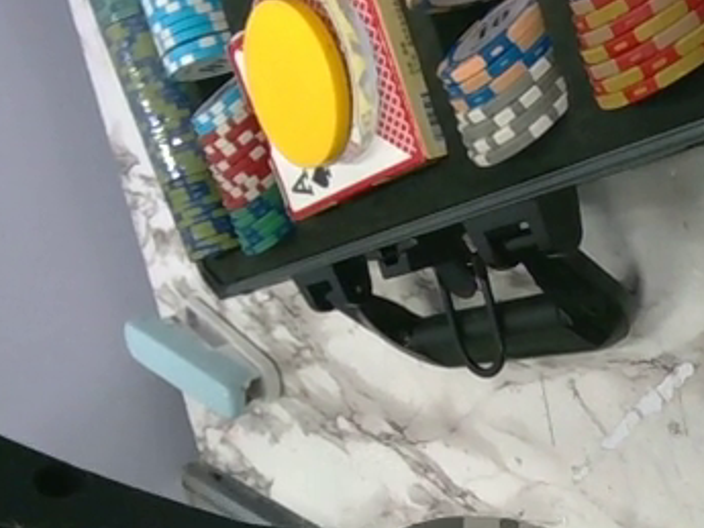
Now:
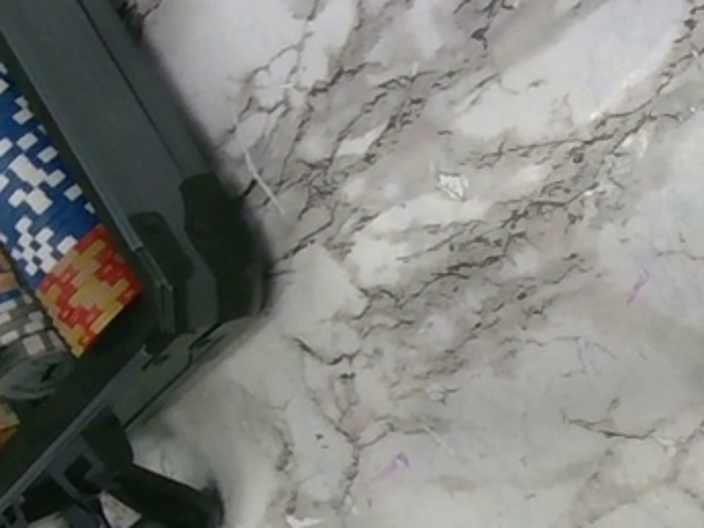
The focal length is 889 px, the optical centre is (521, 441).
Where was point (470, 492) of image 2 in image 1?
out of view
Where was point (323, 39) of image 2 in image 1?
out of view
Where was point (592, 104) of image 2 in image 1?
out of view
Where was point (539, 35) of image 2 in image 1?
out of view
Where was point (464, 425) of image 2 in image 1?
out of view
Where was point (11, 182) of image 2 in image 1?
out of view
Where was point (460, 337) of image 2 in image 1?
out of view
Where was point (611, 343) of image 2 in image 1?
out of view
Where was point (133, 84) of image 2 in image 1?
out of view
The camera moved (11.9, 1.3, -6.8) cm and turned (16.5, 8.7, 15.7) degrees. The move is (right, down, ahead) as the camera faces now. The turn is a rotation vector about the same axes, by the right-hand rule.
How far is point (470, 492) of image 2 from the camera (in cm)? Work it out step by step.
In image 1: out of view, so can't triangulate
Estimated depth ≈ 30.6 cm
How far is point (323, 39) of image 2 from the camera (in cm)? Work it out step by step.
In image 1: out of view, so can't triangulate
Estimated depth ≈ 27.3 cm
